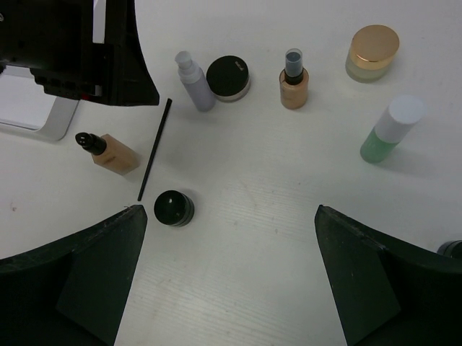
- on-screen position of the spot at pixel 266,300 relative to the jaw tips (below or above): below
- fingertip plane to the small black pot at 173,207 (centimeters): 11.9
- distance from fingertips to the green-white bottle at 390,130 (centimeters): 20.3
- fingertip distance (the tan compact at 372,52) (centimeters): 31.2
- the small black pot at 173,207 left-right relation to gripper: left
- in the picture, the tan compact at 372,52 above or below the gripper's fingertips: above
